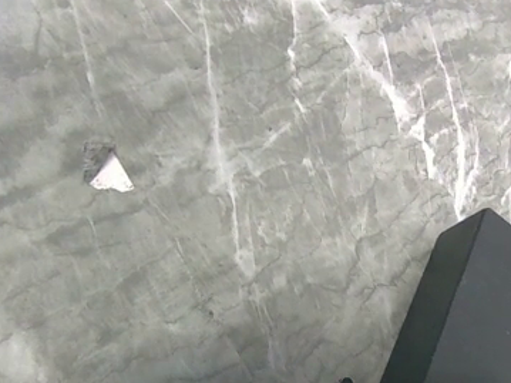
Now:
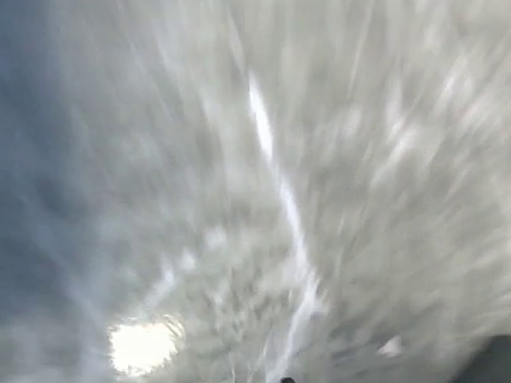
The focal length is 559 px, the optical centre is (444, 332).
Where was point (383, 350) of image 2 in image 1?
[98, 185]
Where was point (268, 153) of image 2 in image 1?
out of view
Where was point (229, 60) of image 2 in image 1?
out of view
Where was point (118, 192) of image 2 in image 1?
out of view
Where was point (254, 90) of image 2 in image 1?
out of view
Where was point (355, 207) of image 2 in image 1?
out of view
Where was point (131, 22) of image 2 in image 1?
out of view
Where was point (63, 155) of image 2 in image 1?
out of view
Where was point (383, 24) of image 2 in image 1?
out of view
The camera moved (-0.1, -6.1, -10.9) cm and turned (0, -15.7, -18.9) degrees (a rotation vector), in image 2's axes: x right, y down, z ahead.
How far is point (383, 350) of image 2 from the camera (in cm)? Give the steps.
Match in image 1: (98, 185)
Lens distortion: too large to triangulate
Depth ≈ 25.3 cm
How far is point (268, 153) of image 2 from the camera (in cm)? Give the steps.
Match in image 1: out of view, so can't triangulate
Depth ≈ 23.7 cm
